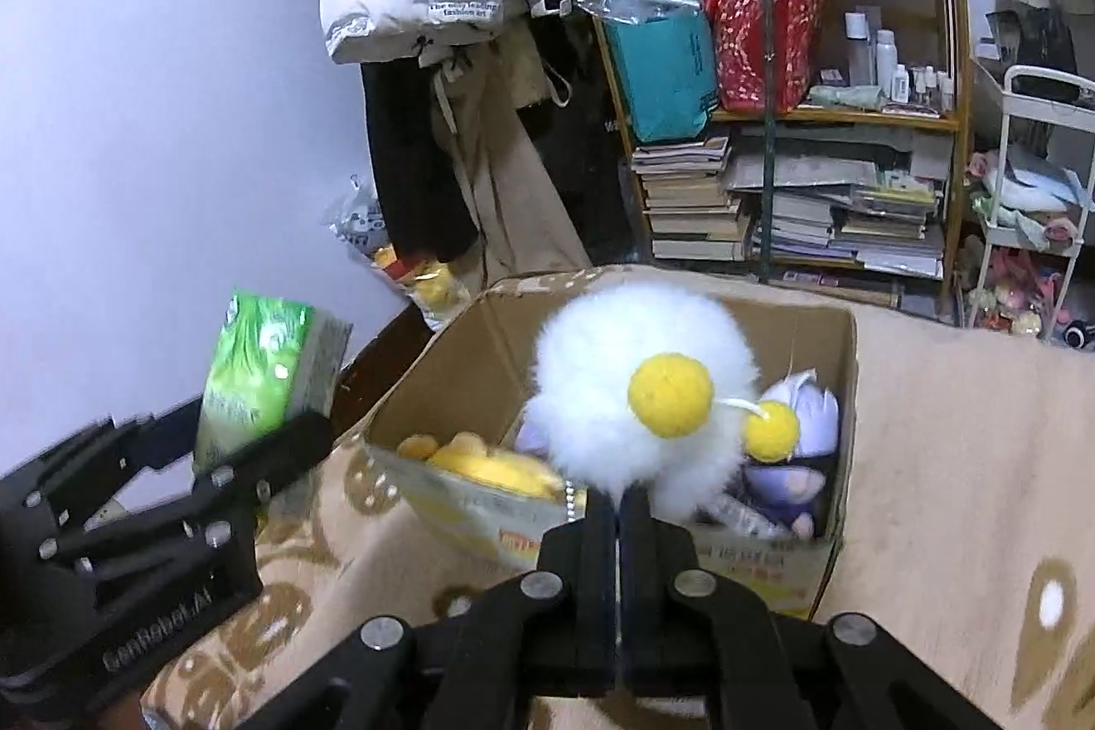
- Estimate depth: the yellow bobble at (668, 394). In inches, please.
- 4.2 inches.
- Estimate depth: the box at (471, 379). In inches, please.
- 13.5 inches.
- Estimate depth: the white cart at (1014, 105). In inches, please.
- 20.1 inches.
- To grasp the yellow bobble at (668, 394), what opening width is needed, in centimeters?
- 1.8 centimeters.
